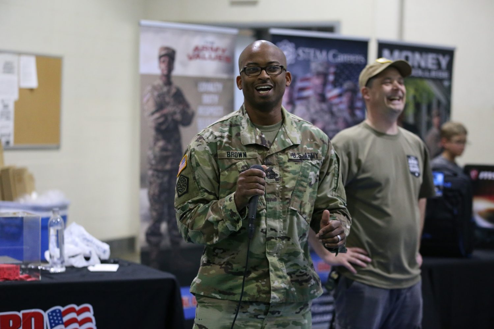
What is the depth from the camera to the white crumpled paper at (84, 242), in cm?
514.5
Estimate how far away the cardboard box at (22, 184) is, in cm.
659.4
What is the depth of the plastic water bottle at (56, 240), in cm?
490.2
